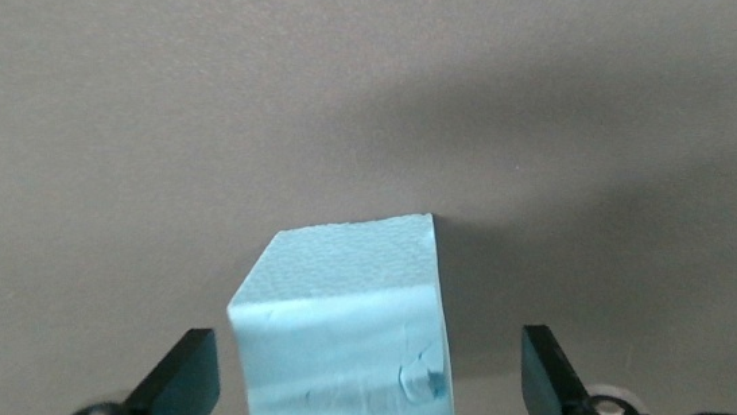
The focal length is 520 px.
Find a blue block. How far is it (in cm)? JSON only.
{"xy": [336, 313], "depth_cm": 13.4}
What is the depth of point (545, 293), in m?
0.196
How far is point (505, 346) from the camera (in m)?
0.202
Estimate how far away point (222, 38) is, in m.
0.181
